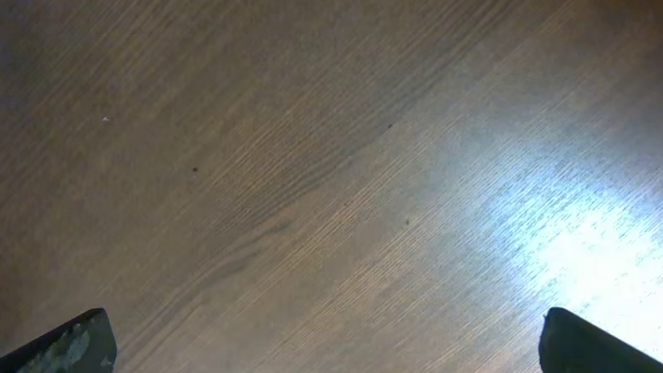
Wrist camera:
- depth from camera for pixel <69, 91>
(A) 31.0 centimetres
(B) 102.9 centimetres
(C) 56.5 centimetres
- A
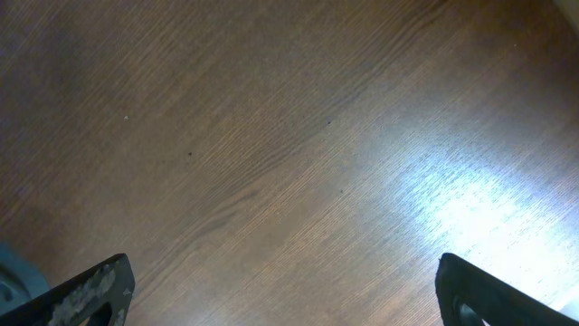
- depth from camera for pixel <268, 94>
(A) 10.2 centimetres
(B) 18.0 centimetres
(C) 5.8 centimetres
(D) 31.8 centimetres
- D
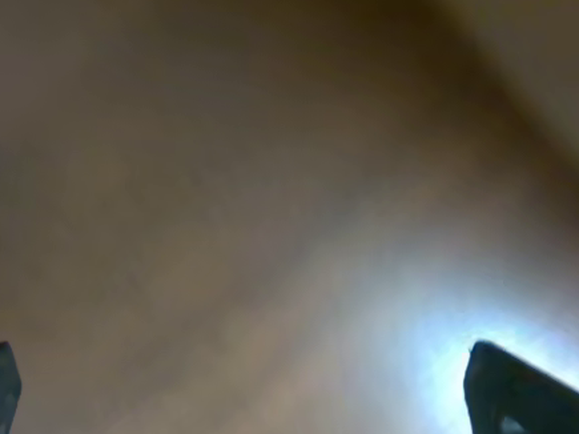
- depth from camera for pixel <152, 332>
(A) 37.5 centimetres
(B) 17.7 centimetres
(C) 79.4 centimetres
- A
